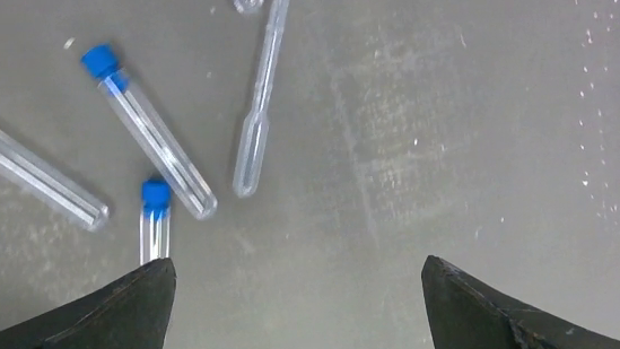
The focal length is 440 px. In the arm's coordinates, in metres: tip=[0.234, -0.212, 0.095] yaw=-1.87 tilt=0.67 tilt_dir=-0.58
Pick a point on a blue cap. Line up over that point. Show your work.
Blue cap: at (98, 60)
Spot straight below the gripper: (265, 216)
Gap right in the image ≈ -0.070 m
Gap up in the image ≈ 0.075 m
Image right, in the arm's axes = (cos(yaw), sin(yaw)) = (cos(-1.87), sin(-1.87)) = (-0.295, -0.956)
Image up, in the arm's axes = (-sin(yaw), cos(yaw)) = (0.956, -0.295)
Move = gap right · image right + gap up · image up = -0.070 · (-0.295, -0.956) + 0.075 · (0.956, -0.295) = (0.092, 0.045) m
New position = tip + move = (0.234, -0.212) + (0.092, 0.045) = (0.326, -0.167) m
Distance to move = √(0.092² + 0.045²) = 0.102 m
Already lined up (within 0.02 m)? 0.102 ≥ 0.02, so no
